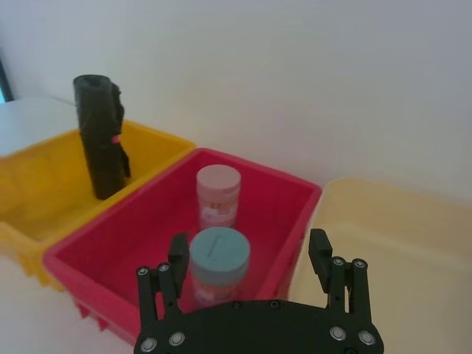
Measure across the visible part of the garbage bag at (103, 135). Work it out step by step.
Real span ≈ 4.7 cm
Endpoints: (81, 139), (121, 133)
Span in pixels = √((121 - 81)² + (139 - 133)²) = 40 px
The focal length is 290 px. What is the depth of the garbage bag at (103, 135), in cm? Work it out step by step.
Distance = focal length × real span / span in pixels = 290 × 4.7 / 40 = 34.1 cm
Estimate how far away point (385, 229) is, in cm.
37.4
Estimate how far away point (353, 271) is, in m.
0.143
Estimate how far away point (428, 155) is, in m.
0.373
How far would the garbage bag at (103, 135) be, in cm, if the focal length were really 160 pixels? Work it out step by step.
Distance = focal length × real span / span in pixels = 160 × 4.7 / 40 = 18.8 cm
